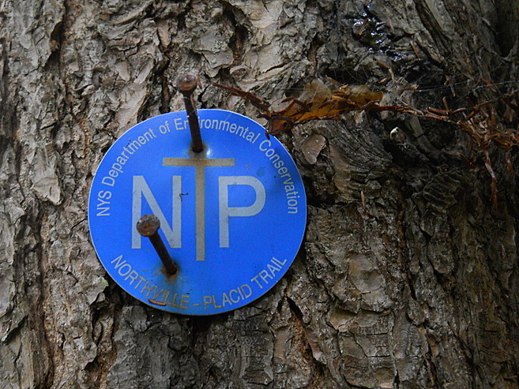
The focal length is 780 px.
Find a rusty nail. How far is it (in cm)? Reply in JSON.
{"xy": [191, 109], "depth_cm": 34.8}
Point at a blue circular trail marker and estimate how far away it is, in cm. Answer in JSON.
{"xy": [197, 211], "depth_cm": 36.0}
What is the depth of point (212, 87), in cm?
37.5
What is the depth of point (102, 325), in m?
0.351
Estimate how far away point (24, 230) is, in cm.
36.4
